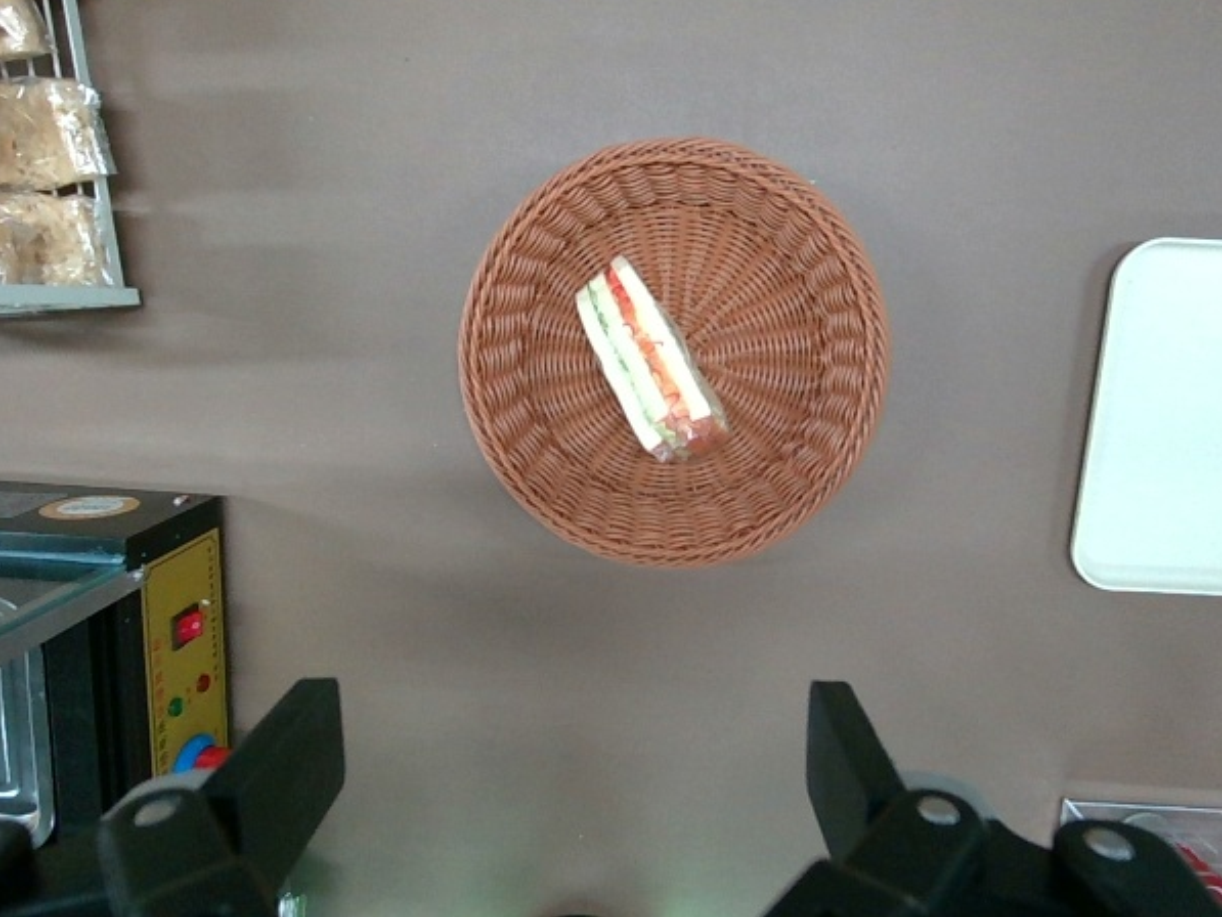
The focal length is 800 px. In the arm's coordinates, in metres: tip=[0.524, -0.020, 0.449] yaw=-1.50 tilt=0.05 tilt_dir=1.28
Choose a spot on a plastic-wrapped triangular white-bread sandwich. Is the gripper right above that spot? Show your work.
Plastic-wrapped triangular white-bread sandwich: pixel (668, 402)
Spot straight below the gripper: (639, 446)
Error right in the image ≈ 0.017 m
Error up in the image ≈ 0.026 m
Image right, in the arm's axes = (cos(yaw), sin(yaw)) = (cos(-1.50), sin(-1.50)) = (0.071, -0.997)
Image up, in the arm's axes = (-sin(yaw), cos(yaw)) = (0.997, 0.071)
Move = error right × image right + error up × image up = 0.017 × (0.071, -0.997) + 0.026 × (0.997, 0.071) = (0.027, -0.015) m
New position = tip + move = (0.524, -0.020) + (0.027, -0.015) = (0.551, -0.035) m
Distance to move = √(0.027² + (-0.015)²) = 0.031 m
Lined up (within 0.02 m)? 0.031 ≥ 0.02, so no
